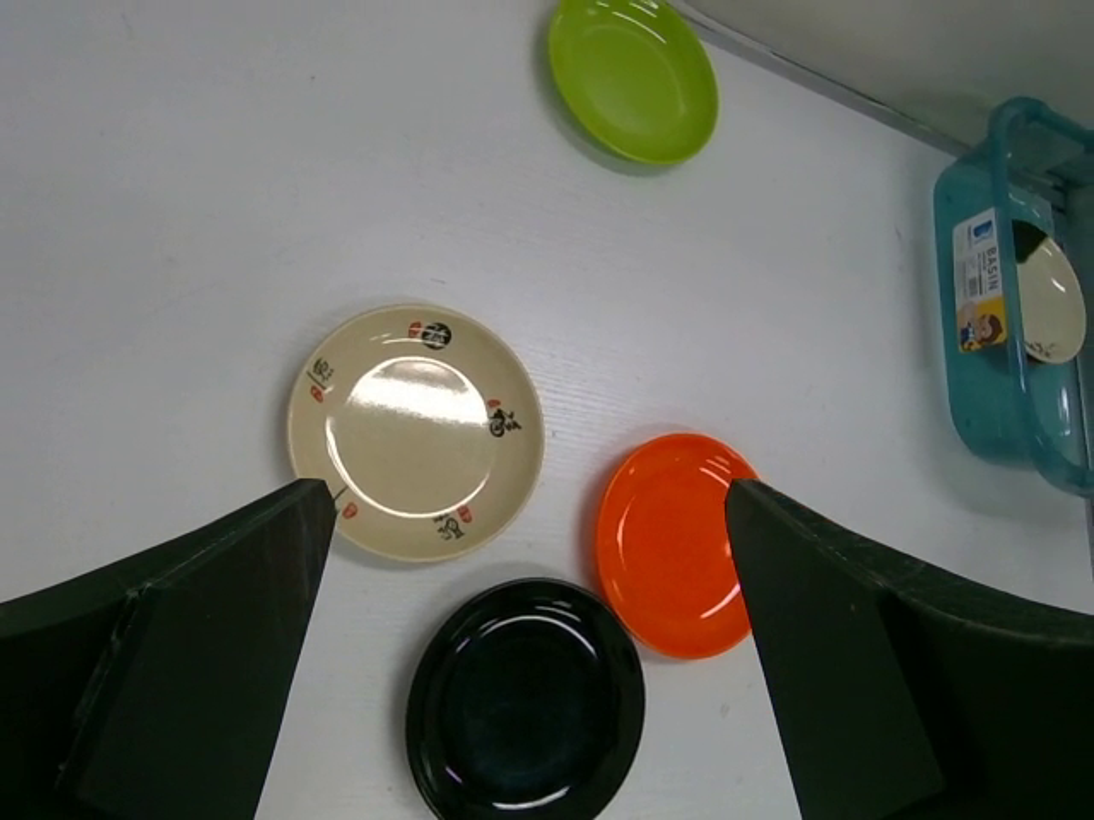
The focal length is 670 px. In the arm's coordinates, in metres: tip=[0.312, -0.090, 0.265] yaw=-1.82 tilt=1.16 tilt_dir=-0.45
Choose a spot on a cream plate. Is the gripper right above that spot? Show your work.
Cream plate: pixel (417, 433)
Going straight down, the gripper lands at: (356, 542)
Gap right in the picture ≈ 0.033 m
Gap up in the picture ≈ 0.065 m
Picture right, in the arm's axes = (cos(yaw), sin(yaw)) = (cos(-1.82), sin(-1.82)) = (-0.247, -0.969)
Picture up, in the arm's axes = (-sin(yaw), cos(yaw)) = (0.969, -0.247)
Move = gap right × picture right + gap up × picture up = 0.033 × (-0.247, -0.969) + 0.065 × (0.969, -0.247) = (0.055, -0.048) m
New position = tip + move = (0.312, -0.090) + (0.055, -0.048) = (0.367, -0.138) m
Length of the move = √(0.055² + (-0.048)²) = 0.073 m
Lined up (within 0.02 m)? 0.073 ≥ 0.02, so no
